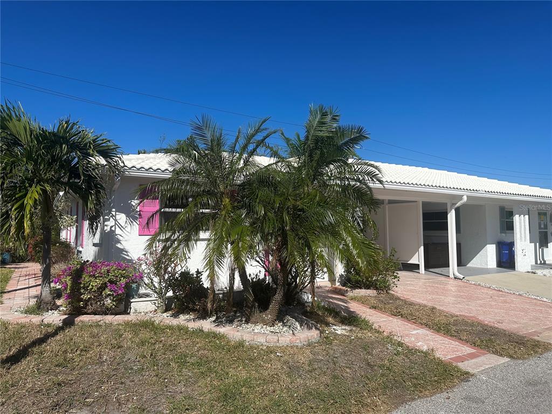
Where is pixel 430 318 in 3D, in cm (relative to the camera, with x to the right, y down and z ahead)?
(311, 224, 758)

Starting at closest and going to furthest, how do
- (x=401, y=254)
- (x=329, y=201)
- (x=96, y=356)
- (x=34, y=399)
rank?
(x=34, y=399) < (x=96, y=356) < (x=329, y=201) < (x=401, y=254)

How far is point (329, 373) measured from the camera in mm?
4586

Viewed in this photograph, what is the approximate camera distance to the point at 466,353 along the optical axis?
5.73m

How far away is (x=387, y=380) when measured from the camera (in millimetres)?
4543

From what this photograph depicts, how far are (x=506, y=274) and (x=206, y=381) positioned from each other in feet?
42.7

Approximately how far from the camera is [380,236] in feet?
47.7

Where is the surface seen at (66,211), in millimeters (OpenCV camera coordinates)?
(-6676, 129, 12055)

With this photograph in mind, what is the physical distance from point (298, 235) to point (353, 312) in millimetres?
3430

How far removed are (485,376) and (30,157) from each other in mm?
7241

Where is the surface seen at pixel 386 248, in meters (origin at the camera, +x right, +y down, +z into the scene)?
(4.09, 1.53, 14.04)

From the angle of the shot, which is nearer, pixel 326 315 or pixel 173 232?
pixel 173 232

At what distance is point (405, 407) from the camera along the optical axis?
3977 mm

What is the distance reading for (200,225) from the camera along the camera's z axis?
583 centimetres

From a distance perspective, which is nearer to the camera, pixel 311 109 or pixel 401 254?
pixel 311 109

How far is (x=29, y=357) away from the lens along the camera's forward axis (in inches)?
176

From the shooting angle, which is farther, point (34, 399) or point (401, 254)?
point (401, 254)

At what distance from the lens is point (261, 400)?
151 inches

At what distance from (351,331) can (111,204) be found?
5176 millimetres

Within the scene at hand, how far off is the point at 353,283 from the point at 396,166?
926 cm

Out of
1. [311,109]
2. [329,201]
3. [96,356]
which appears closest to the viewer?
[96,356]

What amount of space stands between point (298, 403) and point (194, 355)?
161 centimetres

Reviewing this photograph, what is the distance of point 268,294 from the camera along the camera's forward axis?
7.12 meters
